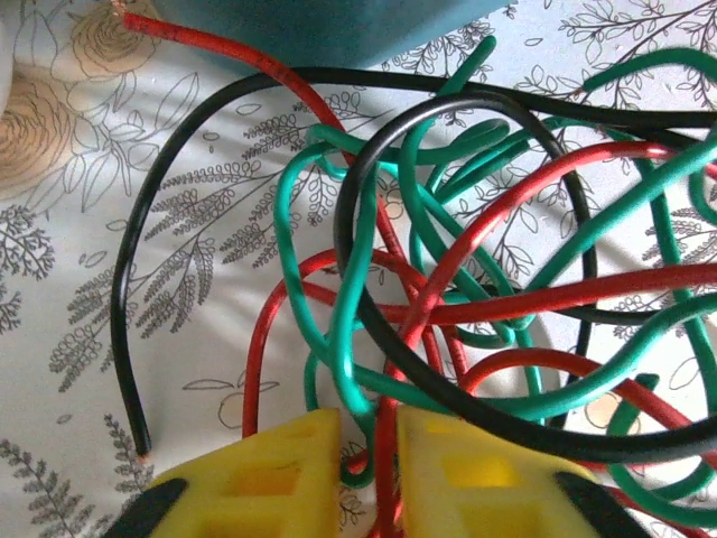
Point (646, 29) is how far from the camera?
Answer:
0.131 meters
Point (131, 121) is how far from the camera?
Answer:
0.122 meters
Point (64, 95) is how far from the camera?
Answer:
0.125 meters
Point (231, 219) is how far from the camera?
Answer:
0.115 meters
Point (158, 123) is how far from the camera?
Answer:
0.122 meters
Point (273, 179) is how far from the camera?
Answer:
0.118 meters
